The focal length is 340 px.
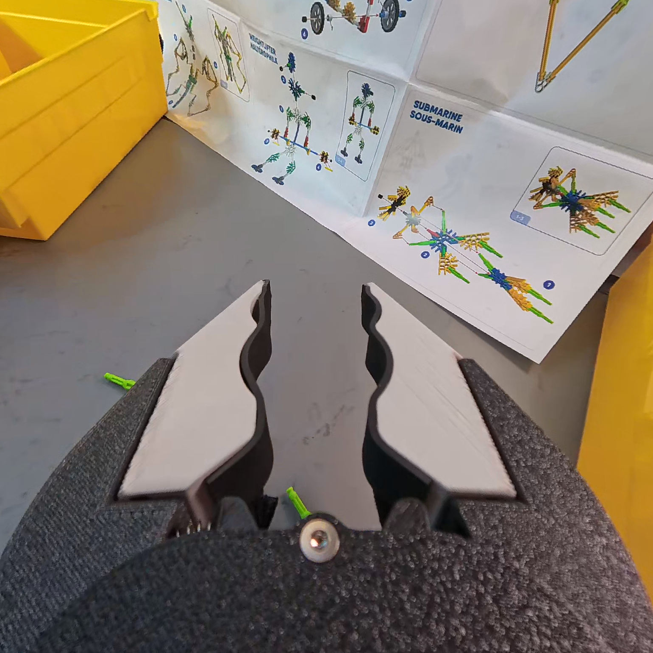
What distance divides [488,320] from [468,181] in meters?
0.110

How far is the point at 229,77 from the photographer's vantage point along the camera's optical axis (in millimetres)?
378

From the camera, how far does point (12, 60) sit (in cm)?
39.1

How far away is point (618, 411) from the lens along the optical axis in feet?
0.589

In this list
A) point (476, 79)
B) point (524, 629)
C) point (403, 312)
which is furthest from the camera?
point (476, 79)

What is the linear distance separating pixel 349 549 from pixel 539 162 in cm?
27.8

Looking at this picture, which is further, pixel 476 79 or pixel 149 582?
pixel 476 79

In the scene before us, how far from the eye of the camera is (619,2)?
0.193 meters

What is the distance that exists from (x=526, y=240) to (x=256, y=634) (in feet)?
0.911

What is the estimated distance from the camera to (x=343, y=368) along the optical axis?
22.0 centimetres

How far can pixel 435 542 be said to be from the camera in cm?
5.3

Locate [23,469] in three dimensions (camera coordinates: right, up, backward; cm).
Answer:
(-14.9, -7.0, -16.6)

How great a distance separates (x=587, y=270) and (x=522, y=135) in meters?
0.103

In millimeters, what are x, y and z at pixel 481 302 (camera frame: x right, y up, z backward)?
(113, 18, -252)

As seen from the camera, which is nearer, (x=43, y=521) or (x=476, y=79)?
(x=43, y=521)

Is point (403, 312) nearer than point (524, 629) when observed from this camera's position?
No

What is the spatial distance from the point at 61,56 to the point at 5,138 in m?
0.082

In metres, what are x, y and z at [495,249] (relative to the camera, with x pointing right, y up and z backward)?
(0.127, 0.058, -0.260)

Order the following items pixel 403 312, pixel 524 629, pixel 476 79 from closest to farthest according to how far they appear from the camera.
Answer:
pixel 524 629 → pixel 403 312 → pixel 476 79

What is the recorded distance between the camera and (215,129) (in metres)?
0.392

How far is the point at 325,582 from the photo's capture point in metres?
0.048

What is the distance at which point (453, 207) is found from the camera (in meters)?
0.275

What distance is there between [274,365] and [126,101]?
32.0 centimetres
